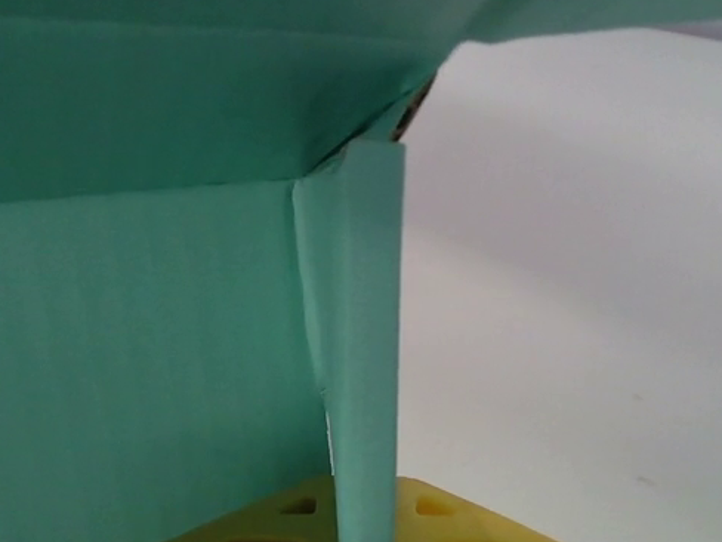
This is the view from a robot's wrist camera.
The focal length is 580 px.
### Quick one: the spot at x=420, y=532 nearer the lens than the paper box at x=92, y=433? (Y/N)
Y

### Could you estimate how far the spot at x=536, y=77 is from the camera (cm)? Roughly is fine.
The camera is 42 centimeters from the spot at x=536, y=77.

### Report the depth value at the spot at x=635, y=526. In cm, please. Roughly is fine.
Around 24 centimeters.

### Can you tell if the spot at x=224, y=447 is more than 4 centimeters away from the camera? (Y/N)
Y

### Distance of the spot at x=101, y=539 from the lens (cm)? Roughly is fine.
10 centimeters or so.

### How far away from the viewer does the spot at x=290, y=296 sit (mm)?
Close to 106 millimeters.

